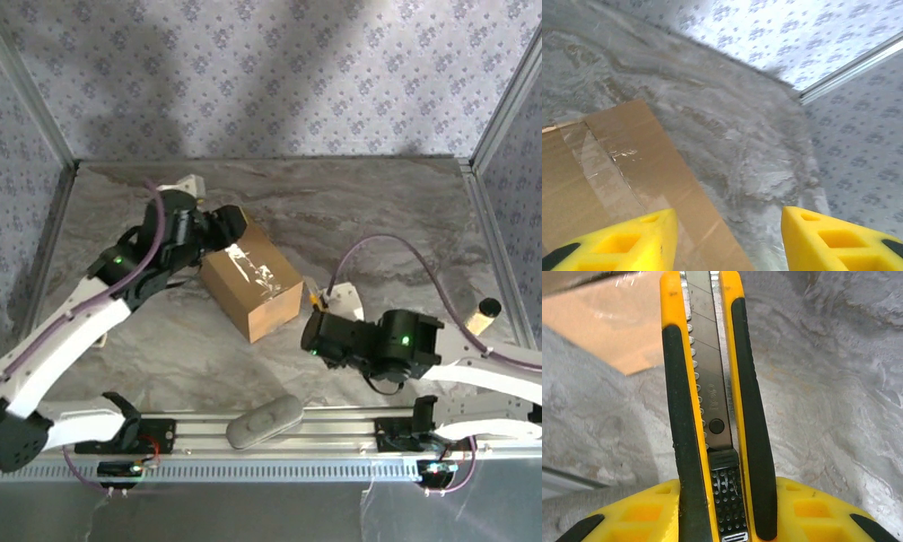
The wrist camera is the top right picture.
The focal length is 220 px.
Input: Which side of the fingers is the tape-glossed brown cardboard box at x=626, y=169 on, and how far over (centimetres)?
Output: left by 9.1
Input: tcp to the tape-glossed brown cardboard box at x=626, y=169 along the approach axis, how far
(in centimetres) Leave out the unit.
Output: 9.7
